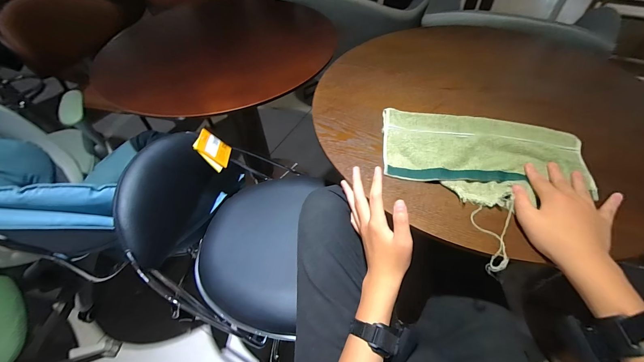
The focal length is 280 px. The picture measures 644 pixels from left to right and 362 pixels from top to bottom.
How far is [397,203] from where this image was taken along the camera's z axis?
0.39m

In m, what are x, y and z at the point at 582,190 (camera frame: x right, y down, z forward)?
(0.379, 0.013, 0.406)

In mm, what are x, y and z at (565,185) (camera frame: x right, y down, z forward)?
(353, 7, 404)

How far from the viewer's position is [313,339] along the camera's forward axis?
1.446 ft

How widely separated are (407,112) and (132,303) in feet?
4.52

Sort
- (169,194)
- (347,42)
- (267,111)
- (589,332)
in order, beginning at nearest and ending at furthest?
(589,332) < (169,194) < (347,42) < (267,111)

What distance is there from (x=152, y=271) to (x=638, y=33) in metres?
2.35

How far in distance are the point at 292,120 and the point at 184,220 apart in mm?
1269

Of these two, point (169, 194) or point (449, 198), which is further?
point (169, 194)

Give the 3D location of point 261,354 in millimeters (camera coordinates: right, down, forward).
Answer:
(-210, 604, 968)

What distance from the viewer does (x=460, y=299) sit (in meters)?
0.50

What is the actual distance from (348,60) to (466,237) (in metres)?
0.53

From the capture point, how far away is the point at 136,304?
1235 millimetres

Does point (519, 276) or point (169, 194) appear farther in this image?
point (169, 194)

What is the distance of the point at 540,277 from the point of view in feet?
1.64

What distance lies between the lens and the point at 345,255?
0.45m

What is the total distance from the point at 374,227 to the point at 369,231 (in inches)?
0.42

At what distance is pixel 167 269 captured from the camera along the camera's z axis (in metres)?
1.04

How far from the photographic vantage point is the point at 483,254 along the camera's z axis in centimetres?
38.4

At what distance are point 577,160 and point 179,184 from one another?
742mm

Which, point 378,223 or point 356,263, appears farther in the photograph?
point 356,263

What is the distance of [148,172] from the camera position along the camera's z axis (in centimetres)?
55.0

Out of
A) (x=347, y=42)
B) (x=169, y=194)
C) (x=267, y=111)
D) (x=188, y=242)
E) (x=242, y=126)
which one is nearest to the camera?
(x=169, y=194)
